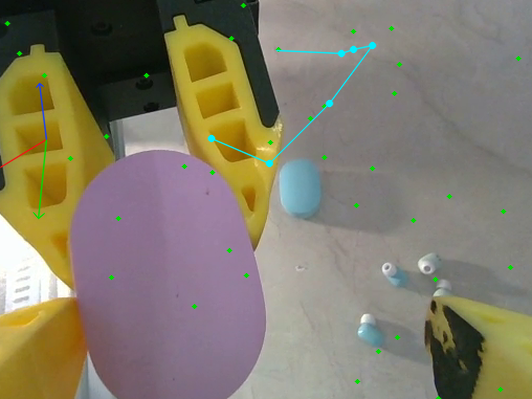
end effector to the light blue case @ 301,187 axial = 0.290 m
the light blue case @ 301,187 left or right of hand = right
